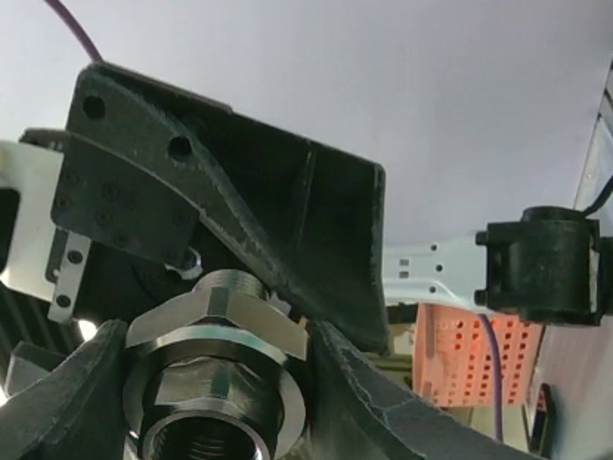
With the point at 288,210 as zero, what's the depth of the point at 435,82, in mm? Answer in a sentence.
The point at 435,82 sits 573 mm further back.

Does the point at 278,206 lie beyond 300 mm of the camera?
No.

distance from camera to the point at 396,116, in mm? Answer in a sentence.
It's 799 mm away.

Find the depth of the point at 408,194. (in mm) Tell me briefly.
Depth: 866 mm.

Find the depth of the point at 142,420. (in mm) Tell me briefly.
Maybe 118 mm.

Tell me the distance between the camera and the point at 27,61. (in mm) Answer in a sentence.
That's 805 mm.

